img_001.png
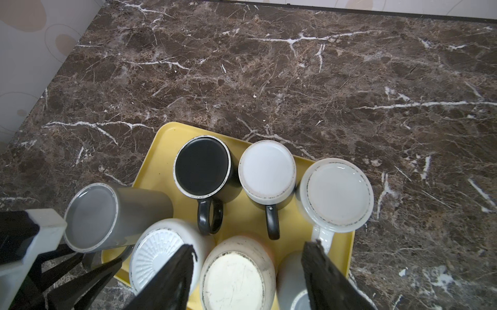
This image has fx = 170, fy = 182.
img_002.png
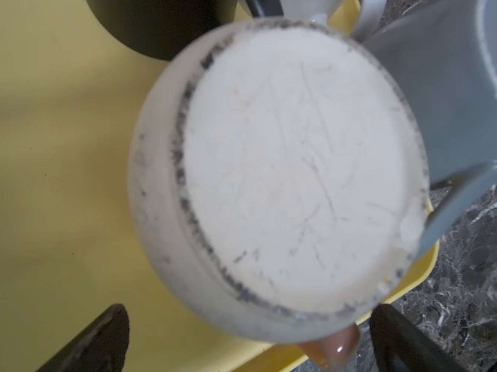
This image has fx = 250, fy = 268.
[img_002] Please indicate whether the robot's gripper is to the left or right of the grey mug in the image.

left

